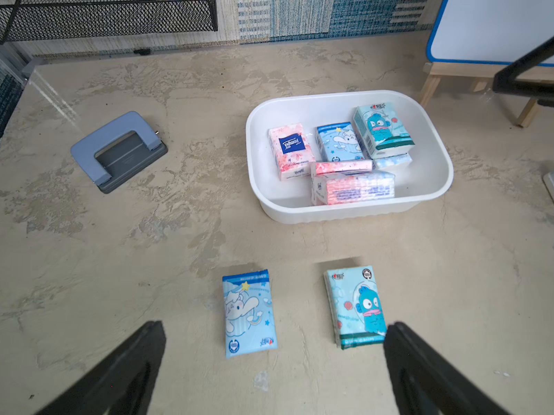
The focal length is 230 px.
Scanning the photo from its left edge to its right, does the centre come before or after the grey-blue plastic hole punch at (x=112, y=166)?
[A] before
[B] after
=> [B] after
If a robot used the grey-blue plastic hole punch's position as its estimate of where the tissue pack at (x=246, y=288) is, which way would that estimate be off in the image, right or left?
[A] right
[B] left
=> [B] left
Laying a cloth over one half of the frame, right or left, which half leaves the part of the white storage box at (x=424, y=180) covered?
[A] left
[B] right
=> [B] right
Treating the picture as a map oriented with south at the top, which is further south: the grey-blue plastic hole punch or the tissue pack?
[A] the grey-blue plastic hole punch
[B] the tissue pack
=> [A] the grey-blue plastic hole punch
